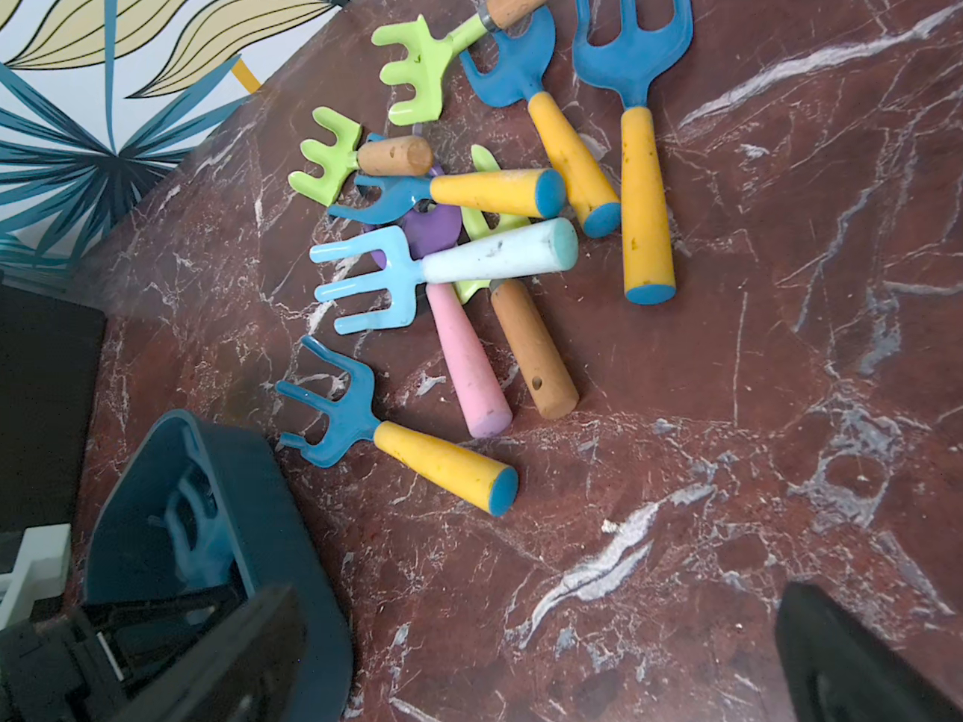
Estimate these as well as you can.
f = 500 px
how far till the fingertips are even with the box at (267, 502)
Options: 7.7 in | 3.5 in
7.7 in
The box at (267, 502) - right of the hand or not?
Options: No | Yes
No
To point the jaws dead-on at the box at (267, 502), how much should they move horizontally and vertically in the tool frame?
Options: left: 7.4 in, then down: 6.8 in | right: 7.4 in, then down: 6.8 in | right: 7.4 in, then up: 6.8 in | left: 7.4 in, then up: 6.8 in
left: 7.4 in, then down: 6.8 in
